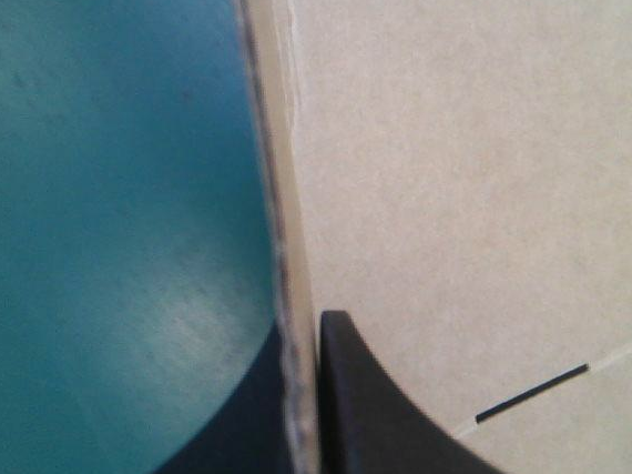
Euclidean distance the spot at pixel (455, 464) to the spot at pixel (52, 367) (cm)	25.7
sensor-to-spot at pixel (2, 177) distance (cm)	25.7
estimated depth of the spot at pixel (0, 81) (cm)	24.9
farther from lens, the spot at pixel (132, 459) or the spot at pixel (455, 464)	spot at pixel (132, 459)
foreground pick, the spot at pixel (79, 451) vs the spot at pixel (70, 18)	spot at pixel (70, 18)
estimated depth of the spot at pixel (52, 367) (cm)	27.5
